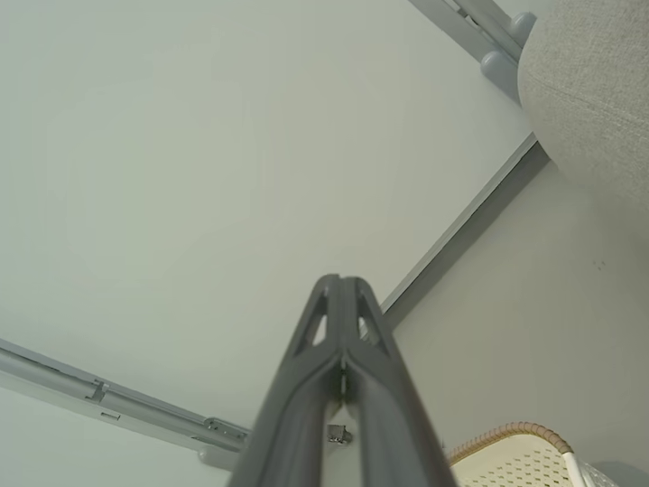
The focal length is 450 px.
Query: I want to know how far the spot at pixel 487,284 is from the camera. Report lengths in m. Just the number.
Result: 0.810
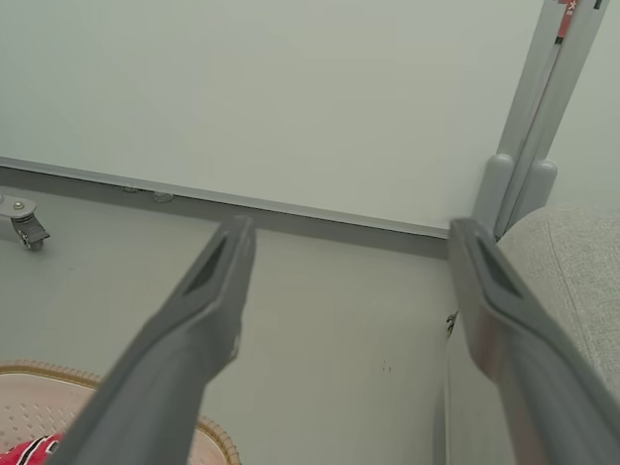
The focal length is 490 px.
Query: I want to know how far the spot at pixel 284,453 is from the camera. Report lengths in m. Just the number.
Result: 0.589
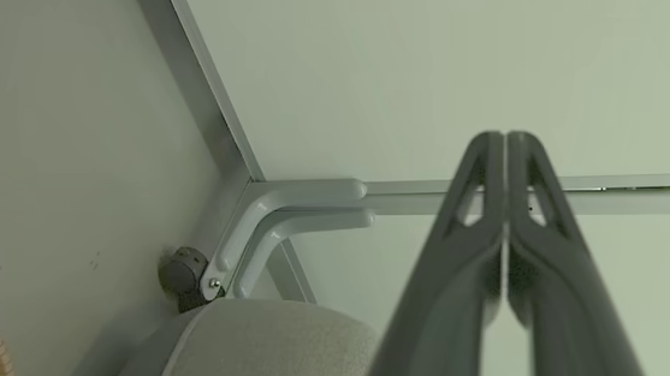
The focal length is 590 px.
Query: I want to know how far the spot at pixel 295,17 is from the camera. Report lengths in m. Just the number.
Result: 0.760
